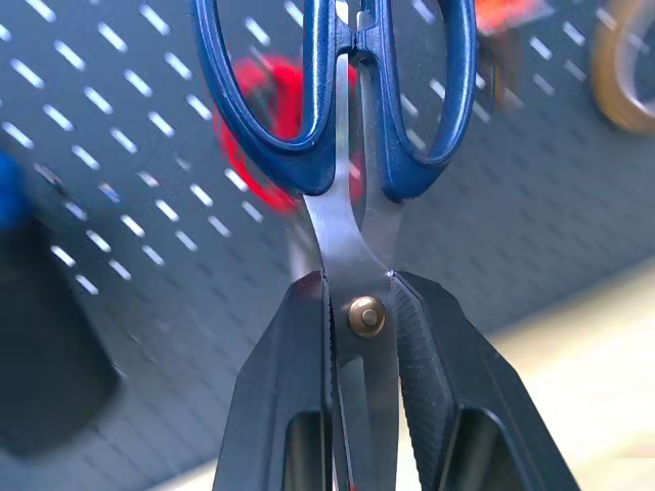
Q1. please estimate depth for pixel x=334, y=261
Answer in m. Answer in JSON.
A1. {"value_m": 0.094}

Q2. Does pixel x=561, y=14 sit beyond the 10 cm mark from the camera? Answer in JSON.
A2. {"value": true}

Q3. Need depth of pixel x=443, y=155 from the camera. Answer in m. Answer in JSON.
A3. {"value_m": 0.097}

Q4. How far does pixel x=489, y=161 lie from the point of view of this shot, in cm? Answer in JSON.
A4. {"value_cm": 26.5}

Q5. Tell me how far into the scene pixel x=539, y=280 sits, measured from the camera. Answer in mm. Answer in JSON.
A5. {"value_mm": 334}

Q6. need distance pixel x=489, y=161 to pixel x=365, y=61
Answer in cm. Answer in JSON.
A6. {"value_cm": 19.6}

